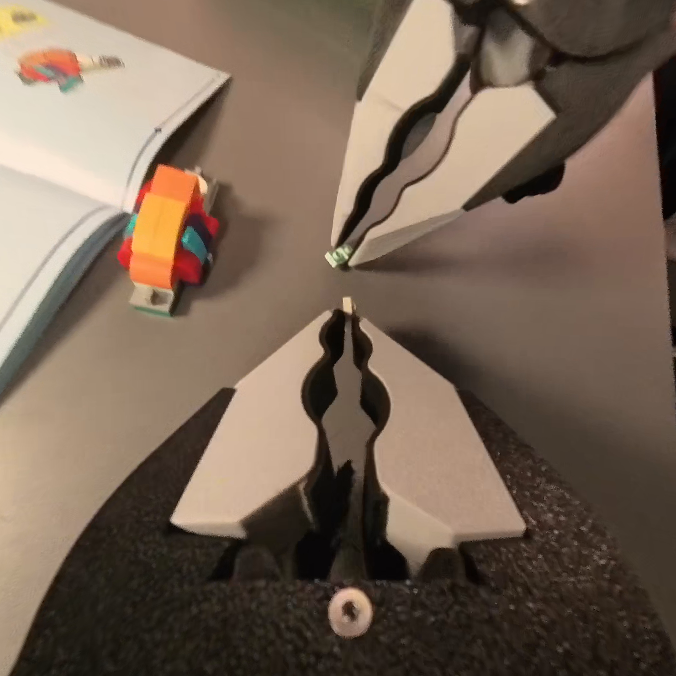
How far is the grey matte tabletop located at (501, 308) from where the picture was taken?
(a) 7.1 centimeters
(b) 10.1 centimeters
(c) 20.8 centimeters
(d) 14.5 centimeters
(c) 20.8 centimeters
Checking: how far is the surface at (47, 446) from my camera right now?
(a) 22.5 centimeters
(b) 13.5 centimeters
(c) 8.1 centimeters
(d) 4.9 centimeters
(b) 13.5 centimeters
Checking: how far is the partly built lego model located at (167, 241) from my camera right now?
(a) 15.4 centimeters
(b) 25.0 centimeters
(a) 15.4 centimeters
The surface at (93, 405) is less than 6 centimeters from camera, true?
(a) Yes
(b) No
(b) No
Figure out whether the surface at (150, 144) or the surface at (91, 540) is nearer the camera.
(a) the surface at (150, 144)
(b) the surface at (91, 540)
(b) the surface at (91, 540)
Checking: how far is the surface at (454, 293) from my camera right now?
(a) 20.5 centimeters
(b) 13.9 centimeters
(a) 20.5 centimeters
Could you estimate how far the open pale blue instruction booklet located at (2, 184) is from the camera?
(a) 78.6 centimeters
(b) 7.7 centimeters
(c) 16.7 centimeters
(d) 36.3 centimeters
(c) 16.7 centimeters
